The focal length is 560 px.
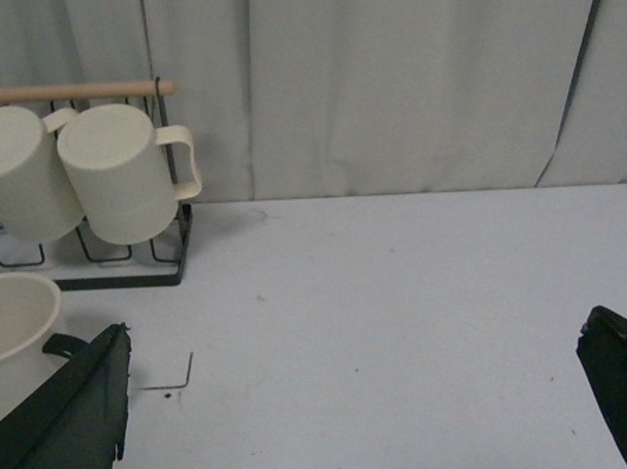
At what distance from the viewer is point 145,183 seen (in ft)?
1.427

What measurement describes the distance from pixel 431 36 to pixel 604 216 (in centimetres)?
27.7

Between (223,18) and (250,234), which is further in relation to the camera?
(250,234)

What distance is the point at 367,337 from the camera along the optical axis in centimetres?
46.2

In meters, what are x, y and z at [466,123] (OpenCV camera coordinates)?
(0.161, -0.119, 0.589)

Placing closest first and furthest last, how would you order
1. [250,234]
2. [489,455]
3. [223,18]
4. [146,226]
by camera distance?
[489,455]
[146,226]
[223,18]
[250,234]

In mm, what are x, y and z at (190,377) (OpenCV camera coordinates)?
(-94, 109, 424)

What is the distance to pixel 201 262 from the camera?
544 mm

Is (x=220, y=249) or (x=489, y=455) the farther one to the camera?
(x=220, y=249)

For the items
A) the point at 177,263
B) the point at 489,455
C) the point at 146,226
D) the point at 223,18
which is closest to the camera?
the point at 489,455

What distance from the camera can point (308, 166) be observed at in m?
0.608

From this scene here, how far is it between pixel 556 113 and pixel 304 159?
271 mm

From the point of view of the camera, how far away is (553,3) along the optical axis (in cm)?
51.2

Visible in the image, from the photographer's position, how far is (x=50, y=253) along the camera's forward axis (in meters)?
0.537

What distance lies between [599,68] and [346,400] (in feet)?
1.365

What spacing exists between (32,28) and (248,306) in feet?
1.071

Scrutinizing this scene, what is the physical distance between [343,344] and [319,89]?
250mm

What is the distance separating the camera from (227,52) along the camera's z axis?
0.517 meters

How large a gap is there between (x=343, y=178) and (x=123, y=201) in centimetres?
26.8

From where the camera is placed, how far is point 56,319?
1.143ft

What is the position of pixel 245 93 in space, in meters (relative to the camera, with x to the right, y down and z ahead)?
(-0.068, -0.141, 0.546)

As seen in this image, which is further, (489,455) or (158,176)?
(158,176)

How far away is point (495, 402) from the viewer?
409 millimetres
